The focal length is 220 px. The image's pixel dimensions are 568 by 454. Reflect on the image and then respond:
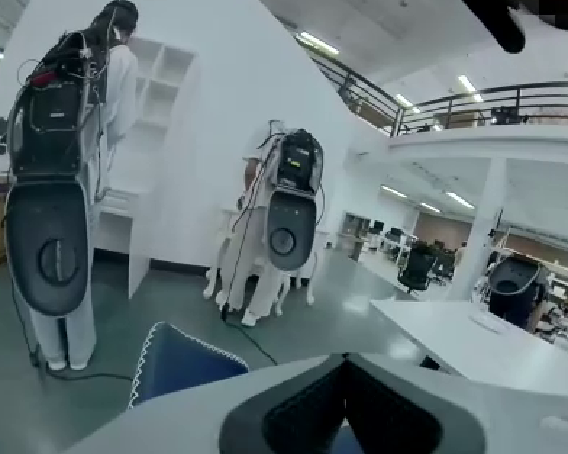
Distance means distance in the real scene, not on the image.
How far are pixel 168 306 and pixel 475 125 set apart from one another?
4.805 metres

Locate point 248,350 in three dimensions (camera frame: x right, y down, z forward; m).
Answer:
(-0.256, 0.768, 1.305)

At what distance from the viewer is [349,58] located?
5859 mm

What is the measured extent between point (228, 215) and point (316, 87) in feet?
5.323

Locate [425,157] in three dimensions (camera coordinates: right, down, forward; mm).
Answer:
(2419, -1313, 3286)

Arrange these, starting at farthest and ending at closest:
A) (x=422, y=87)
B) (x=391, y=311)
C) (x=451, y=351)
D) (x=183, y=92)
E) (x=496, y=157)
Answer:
(x=422, y=87)
(x=496, y=157)
(x=183, y=92)
(x=391, y=311)
(x=451, y=351)

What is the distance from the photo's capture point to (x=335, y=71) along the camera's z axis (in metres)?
3.845

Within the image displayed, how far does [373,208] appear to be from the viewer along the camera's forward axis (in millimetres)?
5884

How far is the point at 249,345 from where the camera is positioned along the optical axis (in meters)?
1.352

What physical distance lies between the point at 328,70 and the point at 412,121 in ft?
6.780

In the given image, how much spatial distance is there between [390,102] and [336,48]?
301.2 centimetres

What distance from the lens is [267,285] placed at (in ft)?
5.074

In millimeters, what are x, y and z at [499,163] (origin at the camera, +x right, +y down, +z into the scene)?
(2740, -951, 1966)

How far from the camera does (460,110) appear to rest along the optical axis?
295.6 centimetres

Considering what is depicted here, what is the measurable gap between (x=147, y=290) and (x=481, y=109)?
4.976 metres

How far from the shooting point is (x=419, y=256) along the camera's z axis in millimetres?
3754

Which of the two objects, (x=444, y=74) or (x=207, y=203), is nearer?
(x=207, y=203)

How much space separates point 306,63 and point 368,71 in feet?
17.470

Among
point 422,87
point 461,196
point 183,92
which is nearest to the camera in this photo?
point 183,92

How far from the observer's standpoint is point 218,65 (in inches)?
71.31

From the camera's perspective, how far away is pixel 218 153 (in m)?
2.009

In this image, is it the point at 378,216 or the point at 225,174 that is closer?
the point at 225,174

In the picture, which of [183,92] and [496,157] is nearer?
[183,92]
